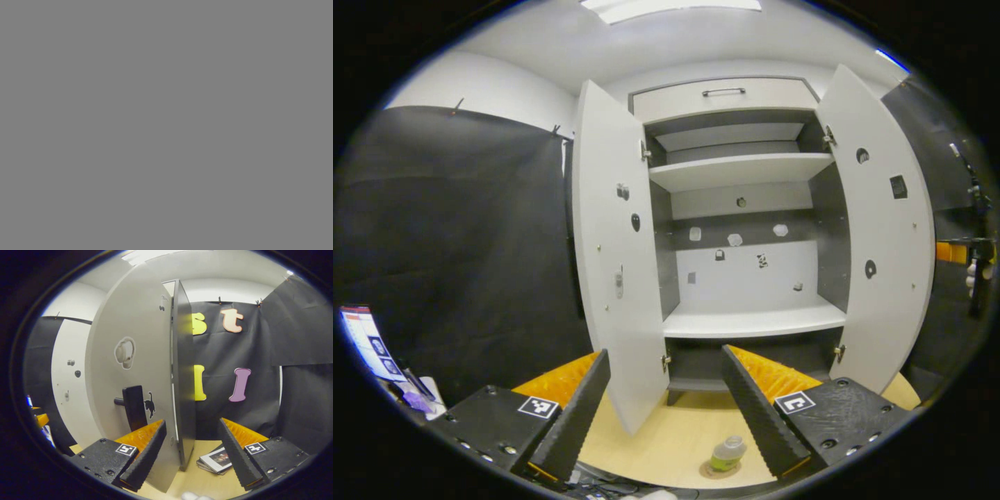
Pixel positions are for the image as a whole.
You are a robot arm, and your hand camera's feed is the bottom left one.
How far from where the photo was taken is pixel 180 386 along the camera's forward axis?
334 millimetres

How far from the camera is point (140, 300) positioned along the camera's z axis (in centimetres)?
17.3

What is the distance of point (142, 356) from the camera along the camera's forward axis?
199 millimetres

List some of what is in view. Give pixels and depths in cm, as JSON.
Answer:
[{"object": "black handle", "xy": [133, 405], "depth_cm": 11.2}]

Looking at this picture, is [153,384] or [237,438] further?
[153,384]

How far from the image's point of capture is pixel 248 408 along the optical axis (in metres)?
0.657

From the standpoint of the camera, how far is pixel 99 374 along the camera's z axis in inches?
4.64

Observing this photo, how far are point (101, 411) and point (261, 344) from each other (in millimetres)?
1005

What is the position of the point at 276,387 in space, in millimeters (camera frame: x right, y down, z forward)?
(841, 106, 540)

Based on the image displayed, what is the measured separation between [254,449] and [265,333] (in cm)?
100.8

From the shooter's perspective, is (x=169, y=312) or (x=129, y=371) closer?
(x=129, y=371)

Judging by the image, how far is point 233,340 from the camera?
0.706m

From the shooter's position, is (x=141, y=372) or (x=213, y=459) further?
(x=213, y=459)

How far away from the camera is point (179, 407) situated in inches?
12.43

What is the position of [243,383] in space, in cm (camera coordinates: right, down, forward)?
(56.7, 7.0, 68.0)

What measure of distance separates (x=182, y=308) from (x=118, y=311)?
32.8 centimetres

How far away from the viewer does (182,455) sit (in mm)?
324

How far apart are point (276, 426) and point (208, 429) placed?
0.593 meters
